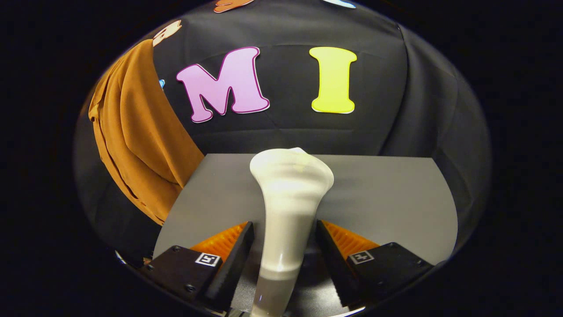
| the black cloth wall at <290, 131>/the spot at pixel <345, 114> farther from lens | black cloth wall at <290, 131> |
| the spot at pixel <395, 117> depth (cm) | 49 |
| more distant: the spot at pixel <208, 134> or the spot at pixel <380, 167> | spot at pixel <208, 134> |
